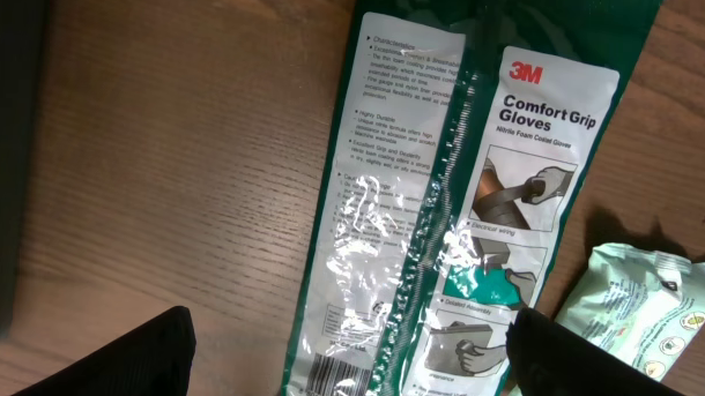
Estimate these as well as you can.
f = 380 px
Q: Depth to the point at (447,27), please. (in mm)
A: approx. 177 millimeters
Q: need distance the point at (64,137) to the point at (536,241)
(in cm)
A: approx. 27 centimeters
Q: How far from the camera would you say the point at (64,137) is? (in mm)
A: approx. 208 millimeters
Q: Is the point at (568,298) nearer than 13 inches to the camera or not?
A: yep
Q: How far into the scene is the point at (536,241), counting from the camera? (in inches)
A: approx. 8 inches
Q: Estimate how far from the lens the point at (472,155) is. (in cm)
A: approx. 19 centimeters
